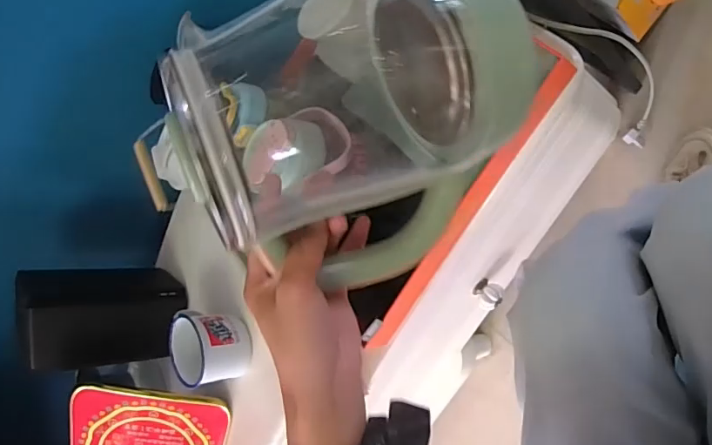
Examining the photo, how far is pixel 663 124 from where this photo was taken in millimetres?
717

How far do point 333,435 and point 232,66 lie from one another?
447 mm

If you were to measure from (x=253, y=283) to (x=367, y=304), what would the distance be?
233 mm

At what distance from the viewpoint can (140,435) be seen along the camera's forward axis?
0.564 metres

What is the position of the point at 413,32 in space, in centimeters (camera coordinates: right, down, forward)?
(3.1, -12.1, 32.9)

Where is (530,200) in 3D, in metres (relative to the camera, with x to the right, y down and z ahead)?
(0.207, -0.027, 0.614)

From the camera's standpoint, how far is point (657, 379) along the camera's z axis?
0.293 m

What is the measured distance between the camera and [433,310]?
0.630m

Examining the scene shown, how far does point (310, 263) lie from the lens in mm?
331

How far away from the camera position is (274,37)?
2.071ft

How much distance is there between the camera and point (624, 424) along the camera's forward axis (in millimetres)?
289

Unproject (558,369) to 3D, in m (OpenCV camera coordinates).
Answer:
(0.121, 0.091, 0.302)

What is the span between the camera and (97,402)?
527 millimetres

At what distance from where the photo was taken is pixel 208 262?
0.645m
